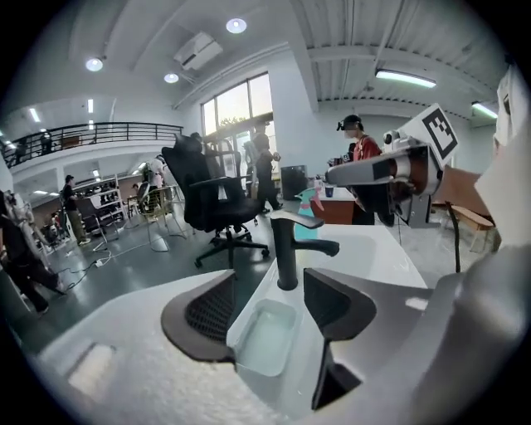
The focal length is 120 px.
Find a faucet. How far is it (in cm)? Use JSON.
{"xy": [283, 220], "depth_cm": 20.7}
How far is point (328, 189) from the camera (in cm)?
102.6
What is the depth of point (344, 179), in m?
0.136
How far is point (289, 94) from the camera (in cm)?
278.9
